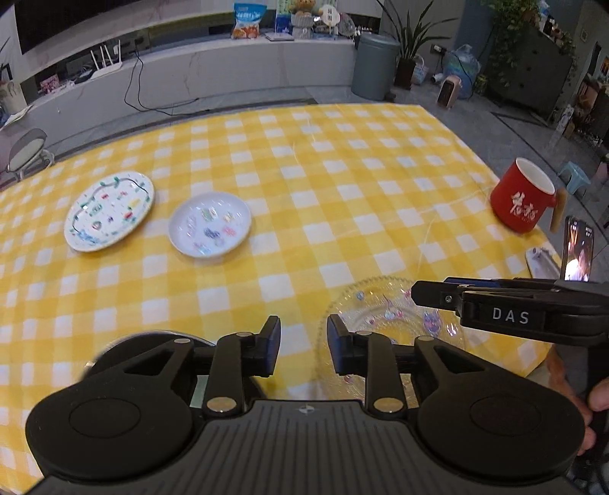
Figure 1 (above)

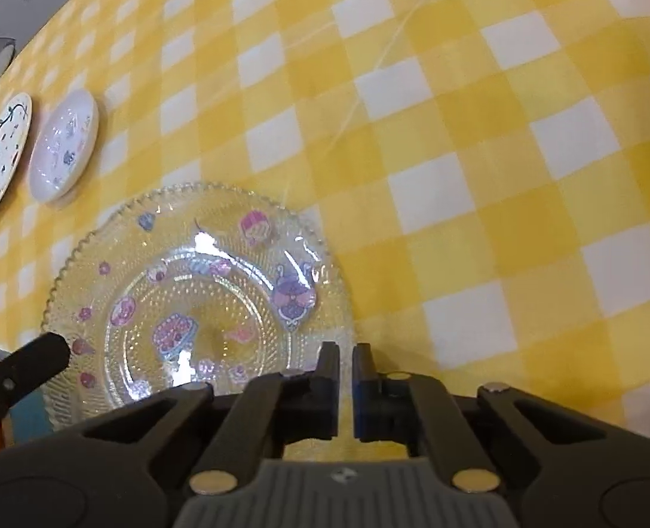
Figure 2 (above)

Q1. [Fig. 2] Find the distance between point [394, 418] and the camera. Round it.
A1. approx. 9 cm

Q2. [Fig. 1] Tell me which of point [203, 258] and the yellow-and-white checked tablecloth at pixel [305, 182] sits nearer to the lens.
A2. point [203, 258]

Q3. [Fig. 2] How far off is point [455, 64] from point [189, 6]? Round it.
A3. approx. 22 cm

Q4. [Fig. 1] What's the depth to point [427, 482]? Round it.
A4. approx. 4 cm

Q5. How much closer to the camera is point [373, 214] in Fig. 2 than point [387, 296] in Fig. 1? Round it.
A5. 9 cm

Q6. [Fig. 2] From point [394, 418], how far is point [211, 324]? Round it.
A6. approx. 11 cm

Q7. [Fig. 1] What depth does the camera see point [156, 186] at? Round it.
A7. approx. 35 cm

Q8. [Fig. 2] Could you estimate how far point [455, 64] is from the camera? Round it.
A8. approx. 19 cm

